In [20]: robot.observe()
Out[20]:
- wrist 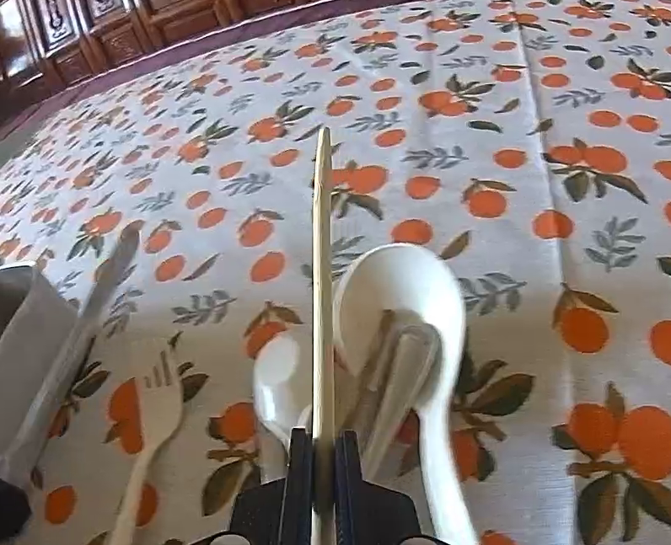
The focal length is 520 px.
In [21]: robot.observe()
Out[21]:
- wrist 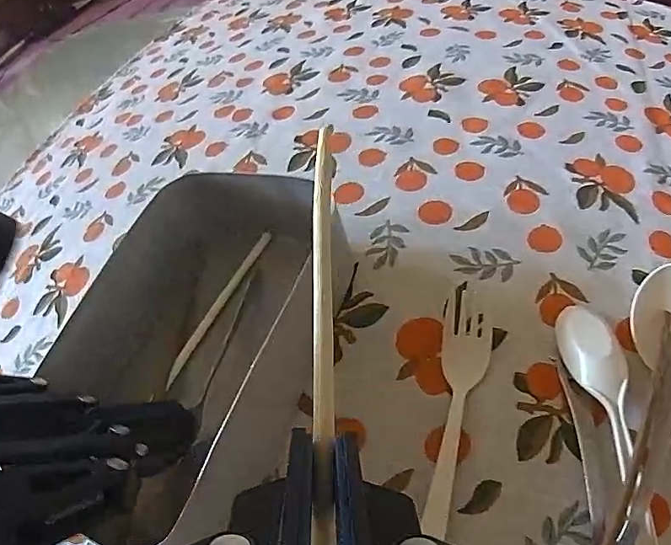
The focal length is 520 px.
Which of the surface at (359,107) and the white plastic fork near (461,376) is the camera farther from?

surface at (359,107)

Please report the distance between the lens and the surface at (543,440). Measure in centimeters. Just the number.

21.5

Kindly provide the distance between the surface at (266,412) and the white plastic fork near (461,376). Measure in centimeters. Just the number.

9.5

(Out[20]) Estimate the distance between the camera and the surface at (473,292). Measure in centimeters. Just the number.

21.9

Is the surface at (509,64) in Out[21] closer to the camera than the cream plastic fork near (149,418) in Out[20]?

no

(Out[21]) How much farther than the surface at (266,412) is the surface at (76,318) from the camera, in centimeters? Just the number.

3.4

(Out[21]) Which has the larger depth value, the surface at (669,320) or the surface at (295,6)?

surface at (295,6)

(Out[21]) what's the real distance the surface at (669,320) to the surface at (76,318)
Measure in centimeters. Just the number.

31.3

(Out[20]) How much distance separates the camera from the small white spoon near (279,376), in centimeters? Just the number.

19.5

